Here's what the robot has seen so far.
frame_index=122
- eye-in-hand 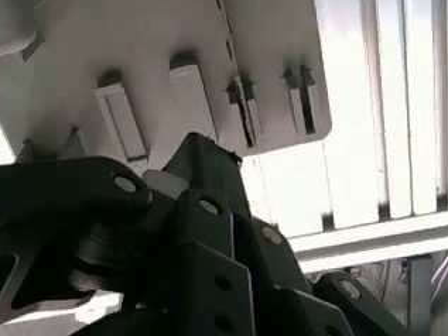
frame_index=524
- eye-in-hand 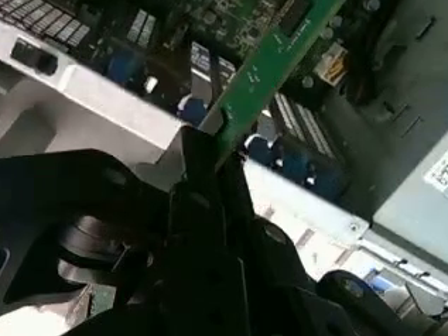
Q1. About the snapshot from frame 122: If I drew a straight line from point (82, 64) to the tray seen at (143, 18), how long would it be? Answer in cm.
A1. roughly 4.7 centimetres

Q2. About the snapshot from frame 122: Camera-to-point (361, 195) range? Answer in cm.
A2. roughly 40.3 centimetres

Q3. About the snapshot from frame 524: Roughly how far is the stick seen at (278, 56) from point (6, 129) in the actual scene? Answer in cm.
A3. roughly 31.4 centimetres

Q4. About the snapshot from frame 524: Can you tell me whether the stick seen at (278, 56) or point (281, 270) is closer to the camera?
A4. point (281, 270)

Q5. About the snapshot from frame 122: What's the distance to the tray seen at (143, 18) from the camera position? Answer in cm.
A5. roughly 32.9 centimetres

